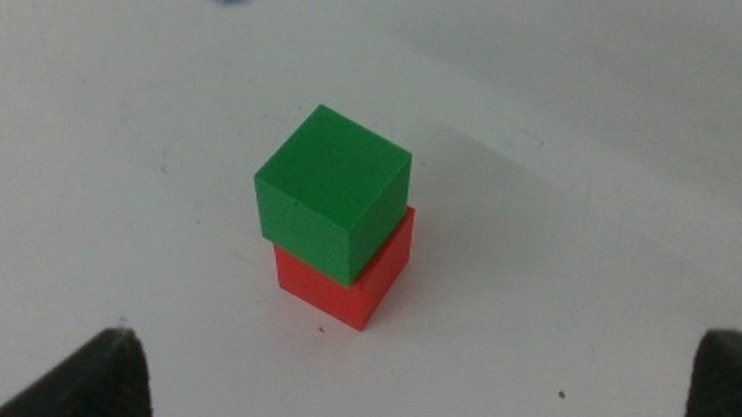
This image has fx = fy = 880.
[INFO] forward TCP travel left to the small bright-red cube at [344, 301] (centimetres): 27.9
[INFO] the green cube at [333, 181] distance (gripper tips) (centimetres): 25.8
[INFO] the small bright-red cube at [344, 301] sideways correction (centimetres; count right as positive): -2.0
